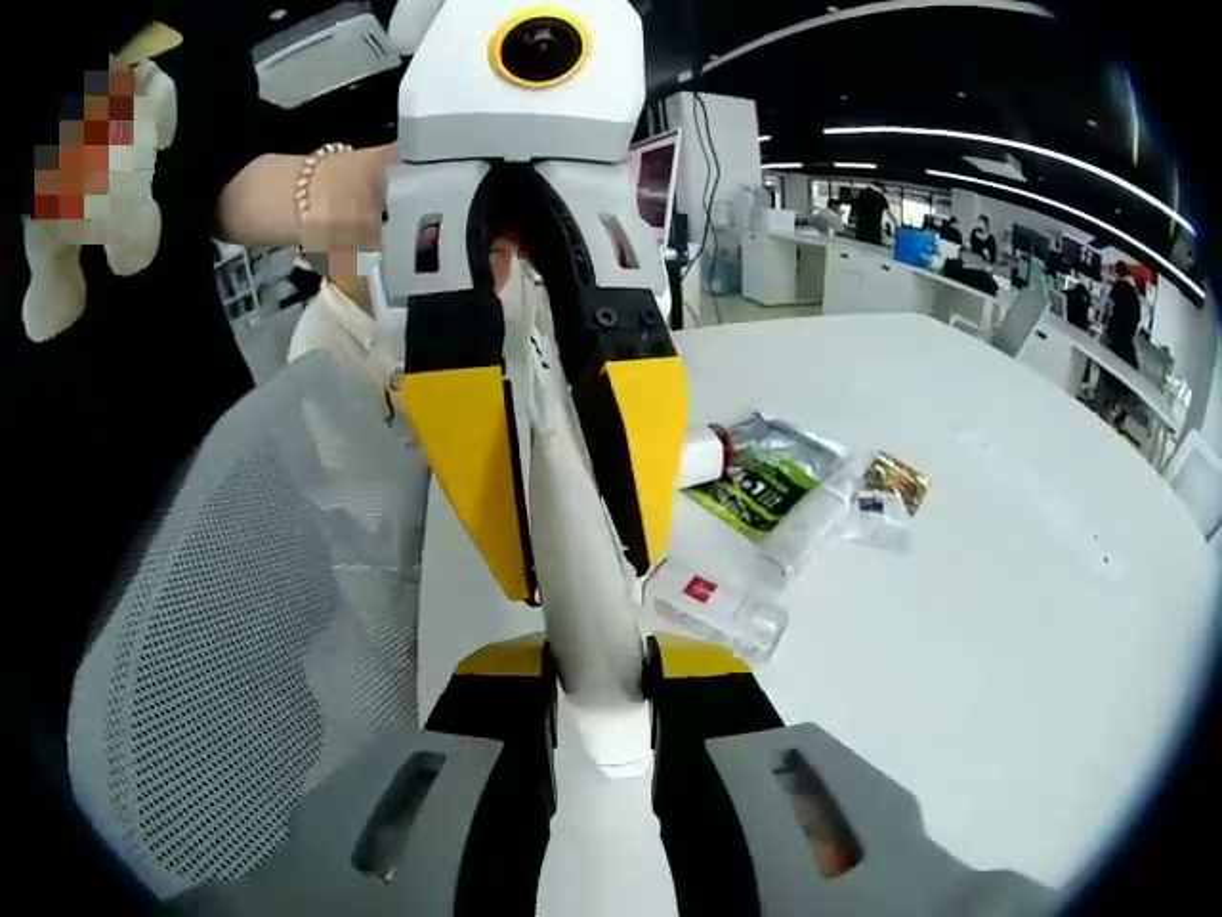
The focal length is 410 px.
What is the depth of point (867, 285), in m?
2.108
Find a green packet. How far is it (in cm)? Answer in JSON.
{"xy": [778, 463], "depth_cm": 33.9}
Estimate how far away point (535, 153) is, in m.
0.102
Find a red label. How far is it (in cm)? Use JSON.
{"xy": [701, 591], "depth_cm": 21.2}
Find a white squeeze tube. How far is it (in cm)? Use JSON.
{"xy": [592, 616], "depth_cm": 8.7}
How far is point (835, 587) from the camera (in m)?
0.229
